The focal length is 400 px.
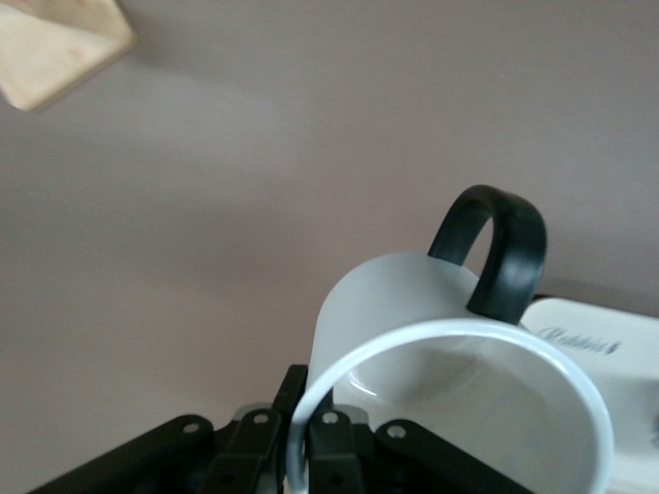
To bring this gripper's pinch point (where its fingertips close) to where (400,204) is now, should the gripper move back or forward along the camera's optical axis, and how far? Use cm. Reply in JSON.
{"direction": "forward", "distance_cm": 26.1}

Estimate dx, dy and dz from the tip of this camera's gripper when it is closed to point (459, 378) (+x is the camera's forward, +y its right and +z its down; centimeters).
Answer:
(2.3, 7.0, -0.2)

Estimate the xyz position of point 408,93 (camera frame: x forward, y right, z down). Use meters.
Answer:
(0.401, 0.076, -0.160)

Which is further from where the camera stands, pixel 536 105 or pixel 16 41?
pixel 16 41

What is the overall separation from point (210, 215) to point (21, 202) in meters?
0.231

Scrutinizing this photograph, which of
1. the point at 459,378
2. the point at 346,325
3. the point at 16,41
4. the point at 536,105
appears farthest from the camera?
the point at 16,41

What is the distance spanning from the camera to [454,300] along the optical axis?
12.4 centimetres

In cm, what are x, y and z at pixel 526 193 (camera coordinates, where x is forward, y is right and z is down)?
(41.0, 20.0, -5.9)

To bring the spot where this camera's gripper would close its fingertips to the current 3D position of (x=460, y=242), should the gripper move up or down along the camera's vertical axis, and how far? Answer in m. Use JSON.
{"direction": "up", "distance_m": 0.066}

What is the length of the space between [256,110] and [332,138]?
0.278 ft

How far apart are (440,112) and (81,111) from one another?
388 millimetres

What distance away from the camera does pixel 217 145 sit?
43.0 cm

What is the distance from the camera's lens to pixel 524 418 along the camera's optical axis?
150 millimetres

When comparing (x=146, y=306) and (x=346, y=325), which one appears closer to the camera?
(x=346, y=325)

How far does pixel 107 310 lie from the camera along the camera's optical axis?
0.484 meters

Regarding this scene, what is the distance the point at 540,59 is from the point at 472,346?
0.334 m

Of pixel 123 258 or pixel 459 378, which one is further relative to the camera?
pixel 123 258

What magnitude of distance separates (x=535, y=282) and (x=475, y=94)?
0.344 m

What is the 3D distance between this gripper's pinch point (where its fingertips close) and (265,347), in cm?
32.2

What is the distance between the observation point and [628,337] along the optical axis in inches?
16.81

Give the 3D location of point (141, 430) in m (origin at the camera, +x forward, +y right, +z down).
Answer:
(0.516, -0.249, 0.234)

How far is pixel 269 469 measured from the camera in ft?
0.312

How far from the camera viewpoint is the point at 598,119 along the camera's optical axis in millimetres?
389

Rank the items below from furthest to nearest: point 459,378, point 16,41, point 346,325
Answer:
point 16,41
point 459,378
point 346,325

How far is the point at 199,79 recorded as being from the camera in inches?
16.45

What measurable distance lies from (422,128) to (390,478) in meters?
0.362

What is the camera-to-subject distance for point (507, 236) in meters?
0.106
